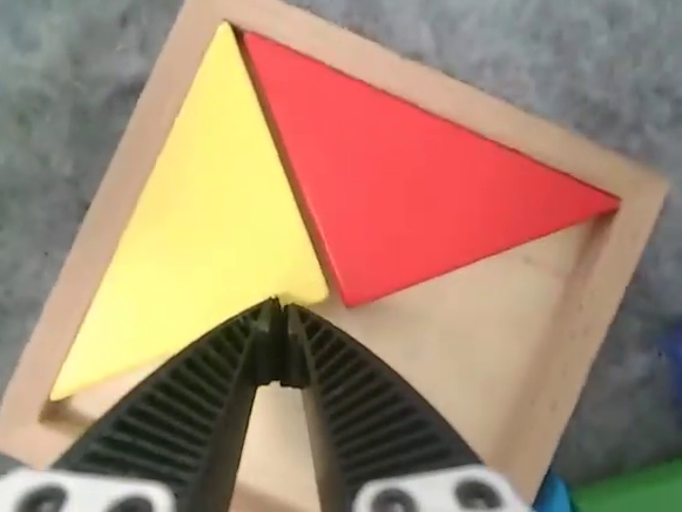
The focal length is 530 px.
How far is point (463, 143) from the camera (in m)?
0.123
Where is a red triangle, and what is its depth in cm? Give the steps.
Pixel: (402, 188)
Edge pixels: (346, 305), (432, 115)
Size in the image = √((432 - 346)² + (305 - 115)²) = 209 px
Real size ≈ 4.8 cm
Depth = focal length · real size / size in the image = 530 · 4.8 / 209 = 12.2 cm
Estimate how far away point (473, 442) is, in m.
0.129
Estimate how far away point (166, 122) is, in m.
0.124
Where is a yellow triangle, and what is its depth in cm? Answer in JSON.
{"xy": [195, 231], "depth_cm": 12.2}
